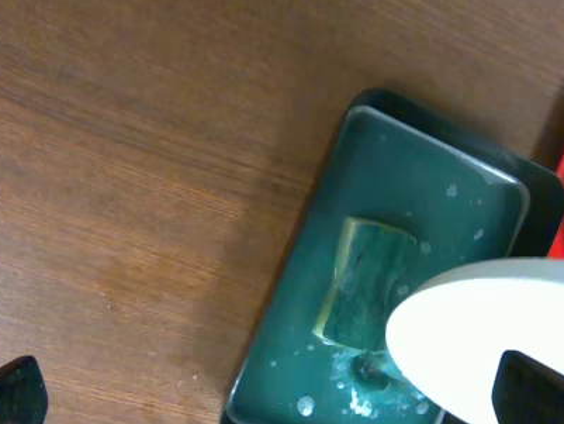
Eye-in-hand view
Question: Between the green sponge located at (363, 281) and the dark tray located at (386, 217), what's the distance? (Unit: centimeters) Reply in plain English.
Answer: ~5.3 centimetres

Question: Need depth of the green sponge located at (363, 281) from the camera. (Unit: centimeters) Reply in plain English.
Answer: Approximately 34.8 centimetres.

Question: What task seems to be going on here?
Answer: Possibly moving or cleaning a white object

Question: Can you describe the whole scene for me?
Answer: A dark green tray with water drops on it sits on a brown wooden surface. In the tray is a green piece with a yellowish edge that looks like a sponge, and a smooth white object covers part of the tray. Dark gripper tips show at the lower corners, and a bit of something red is at the right edge.

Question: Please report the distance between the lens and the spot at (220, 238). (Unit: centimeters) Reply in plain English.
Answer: Looks like 33.9 centimetres.

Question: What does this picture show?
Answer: It shows a wet, dark green tray on a wooden surface, with what looks like a sponge in it and a white object partly over it.

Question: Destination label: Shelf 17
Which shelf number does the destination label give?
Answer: Shelf 17

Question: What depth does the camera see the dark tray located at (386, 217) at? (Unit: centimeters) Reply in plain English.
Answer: Around 35.9 centimetres.

